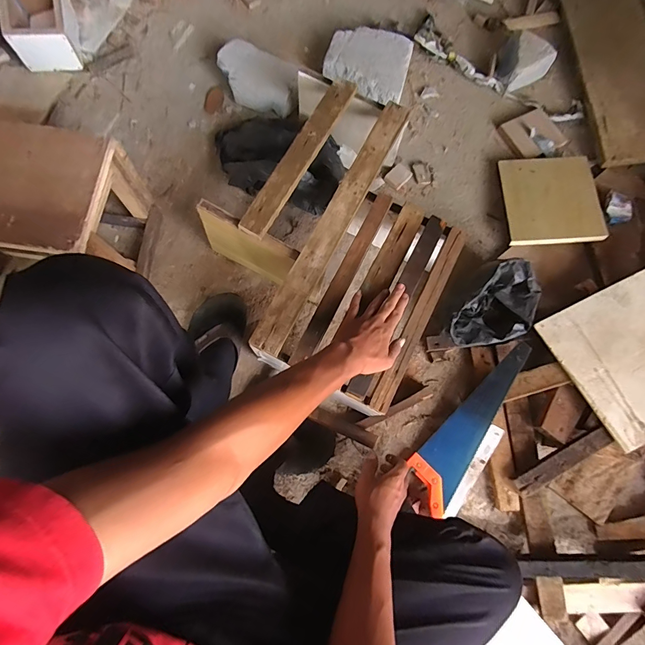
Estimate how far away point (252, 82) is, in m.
0.837
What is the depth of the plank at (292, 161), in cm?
69.7
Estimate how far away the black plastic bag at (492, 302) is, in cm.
74.7
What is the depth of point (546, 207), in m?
0.839
